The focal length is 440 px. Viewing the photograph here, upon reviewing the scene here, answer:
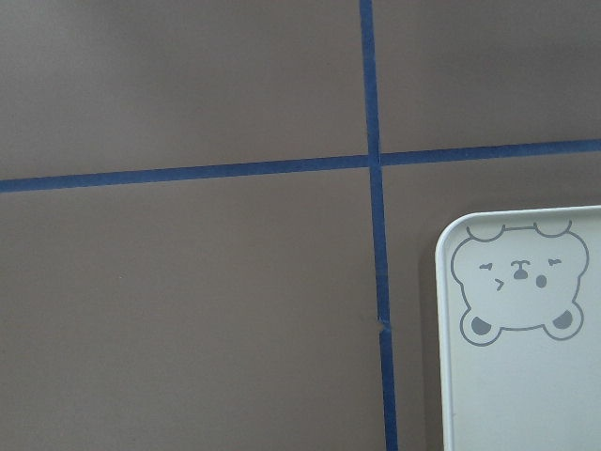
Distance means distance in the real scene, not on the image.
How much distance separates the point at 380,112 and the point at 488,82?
0.293ft

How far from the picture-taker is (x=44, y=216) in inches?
13.93

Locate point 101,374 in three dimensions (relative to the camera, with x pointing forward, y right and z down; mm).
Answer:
(360, -164, 121)

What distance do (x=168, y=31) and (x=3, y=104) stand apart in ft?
0.478

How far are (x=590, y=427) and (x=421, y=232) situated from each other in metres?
0.215

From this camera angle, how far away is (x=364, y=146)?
35.1cm

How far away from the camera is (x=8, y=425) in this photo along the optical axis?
1.187ft

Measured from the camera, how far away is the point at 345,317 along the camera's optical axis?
14.07 inches

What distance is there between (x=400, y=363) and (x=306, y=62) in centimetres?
25.5

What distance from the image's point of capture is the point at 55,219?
354 mm

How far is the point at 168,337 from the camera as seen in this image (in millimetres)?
358

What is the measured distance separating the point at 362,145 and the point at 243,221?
0.114 m

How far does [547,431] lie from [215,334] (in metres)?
0.285

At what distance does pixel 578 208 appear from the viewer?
0.342 metres

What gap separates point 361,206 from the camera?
13.91 inches

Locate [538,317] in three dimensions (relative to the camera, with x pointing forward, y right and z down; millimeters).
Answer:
(356, 194, 73)

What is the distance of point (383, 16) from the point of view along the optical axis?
345 millimetres

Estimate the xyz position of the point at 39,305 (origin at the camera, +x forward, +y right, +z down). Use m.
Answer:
(0.357, -0.214, 0.064)
